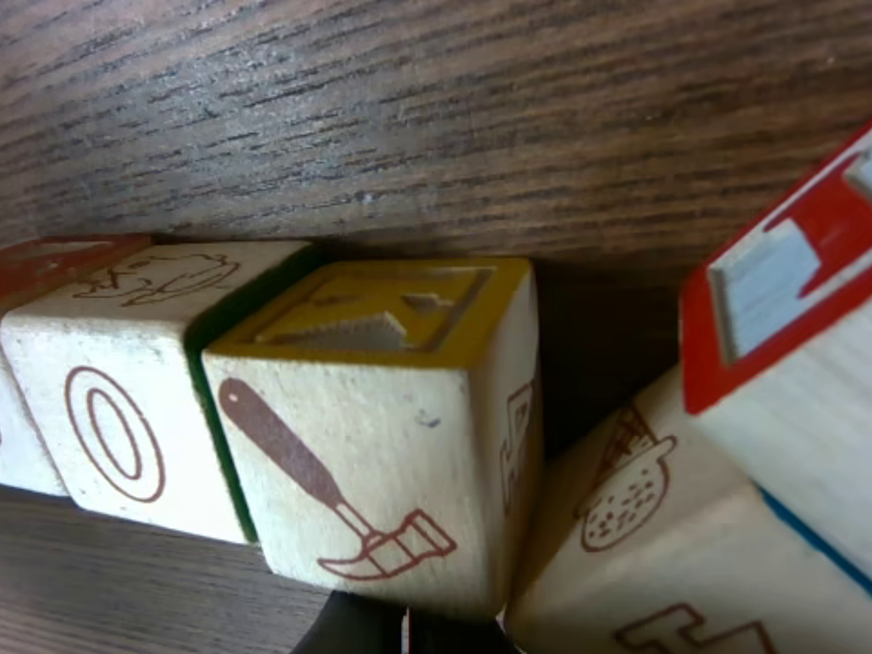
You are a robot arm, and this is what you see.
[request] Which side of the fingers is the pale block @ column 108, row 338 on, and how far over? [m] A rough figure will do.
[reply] It's 0.03m left.
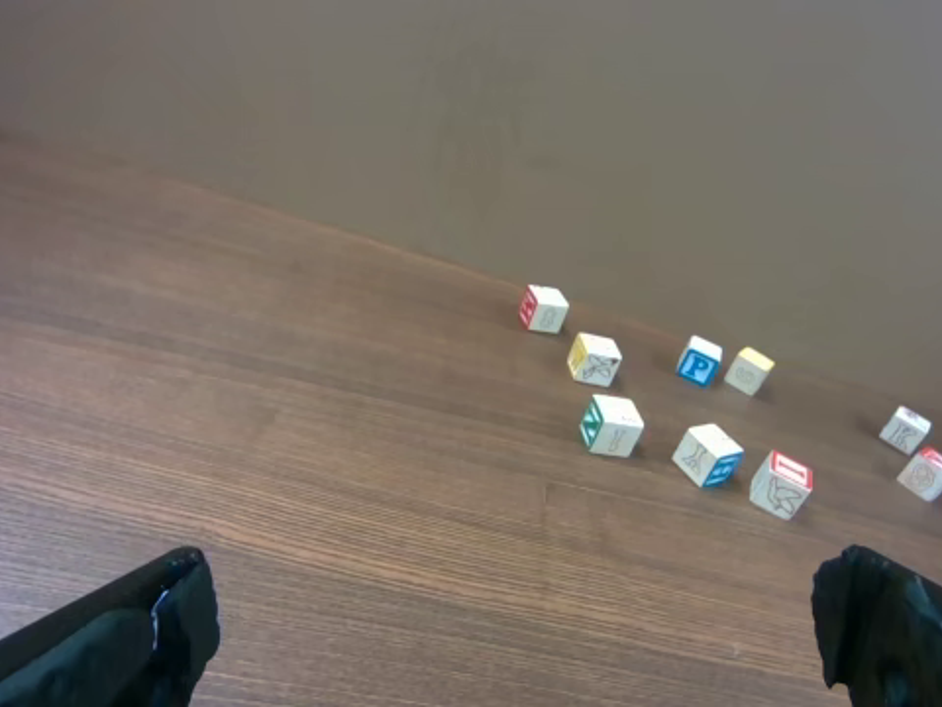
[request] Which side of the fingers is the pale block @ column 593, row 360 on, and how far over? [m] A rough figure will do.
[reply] It's 0.05m right.
